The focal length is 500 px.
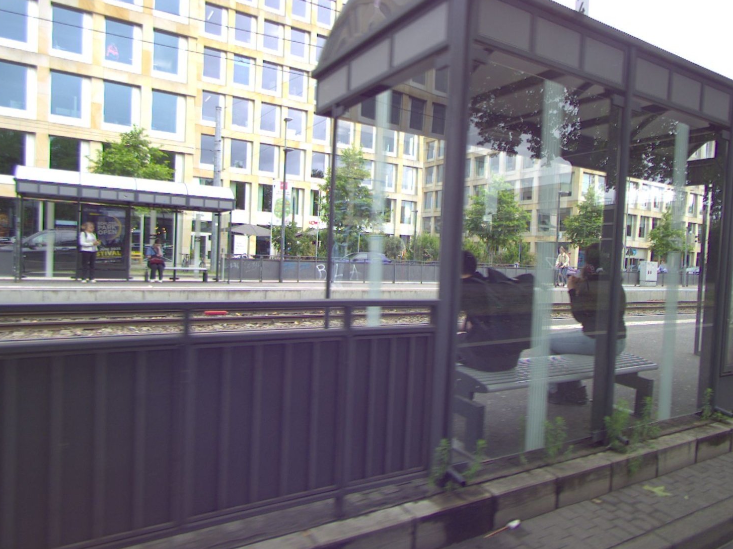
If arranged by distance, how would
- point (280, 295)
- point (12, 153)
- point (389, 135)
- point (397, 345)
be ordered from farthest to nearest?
point (12, 153) > point (280, 295) > point (397, 345) > point (389, 135)

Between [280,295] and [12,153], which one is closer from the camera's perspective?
[280,295]

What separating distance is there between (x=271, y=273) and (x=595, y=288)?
15226 mm

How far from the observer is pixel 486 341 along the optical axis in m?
3.12

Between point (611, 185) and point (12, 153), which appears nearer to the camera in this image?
point (611, 185)

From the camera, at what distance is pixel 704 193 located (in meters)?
4.00

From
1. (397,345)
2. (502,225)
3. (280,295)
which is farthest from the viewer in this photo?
(502,225)

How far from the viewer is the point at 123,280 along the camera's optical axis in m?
14.4

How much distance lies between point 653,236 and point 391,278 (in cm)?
4504

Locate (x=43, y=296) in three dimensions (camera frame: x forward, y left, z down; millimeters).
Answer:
(10619, 6976, 465)

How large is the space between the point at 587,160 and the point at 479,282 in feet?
11.3

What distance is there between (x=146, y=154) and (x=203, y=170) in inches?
741

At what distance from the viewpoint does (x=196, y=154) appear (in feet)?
143

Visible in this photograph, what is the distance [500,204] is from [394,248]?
34.7ft

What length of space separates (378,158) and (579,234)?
46633 mm

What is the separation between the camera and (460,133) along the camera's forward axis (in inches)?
100.0

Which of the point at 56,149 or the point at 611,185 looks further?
the point at 56,149

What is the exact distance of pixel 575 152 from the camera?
5.78 metres

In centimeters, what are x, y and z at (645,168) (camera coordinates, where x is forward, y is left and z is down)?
(656, -367, -135)

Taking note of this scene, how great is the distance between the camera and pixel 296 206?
161ft

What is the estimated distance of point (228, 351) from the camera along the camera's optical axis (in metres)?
5.19

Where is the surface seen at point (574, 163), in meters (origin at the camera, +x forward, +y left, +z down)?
(5.75, -2.41, -1.24)

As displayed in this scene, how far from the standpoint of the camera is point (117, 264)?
49.6 feet
